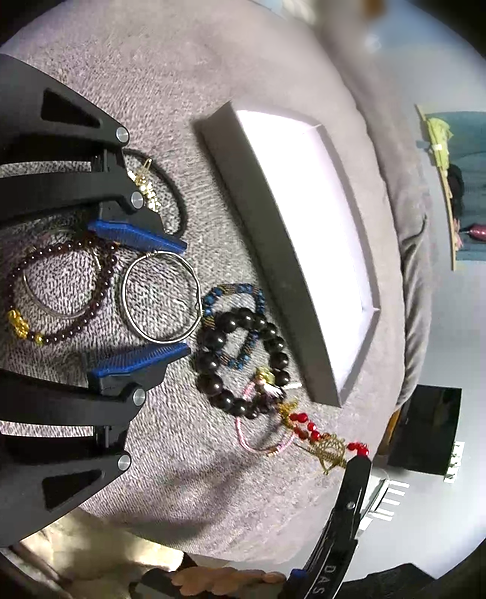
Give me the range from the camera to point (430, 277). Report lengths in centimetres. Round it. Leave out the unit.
64

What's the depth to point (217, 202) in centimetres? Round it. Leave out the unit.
15

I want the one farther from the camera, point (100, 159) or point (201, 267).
point (201, 267)

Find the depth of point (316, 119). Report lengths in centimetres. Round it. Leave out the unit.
21

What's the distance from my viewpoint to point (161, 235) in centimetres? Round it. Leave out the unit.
9

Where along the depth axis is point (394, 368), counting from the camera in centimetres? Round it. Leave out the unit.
59

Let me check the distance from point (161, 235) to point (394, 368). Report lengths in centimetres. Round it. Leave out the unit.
77

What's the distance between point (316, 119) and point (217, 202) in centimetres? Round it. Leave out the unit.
20

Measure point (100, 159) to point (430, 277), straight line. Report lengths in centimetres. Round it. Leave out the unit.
97

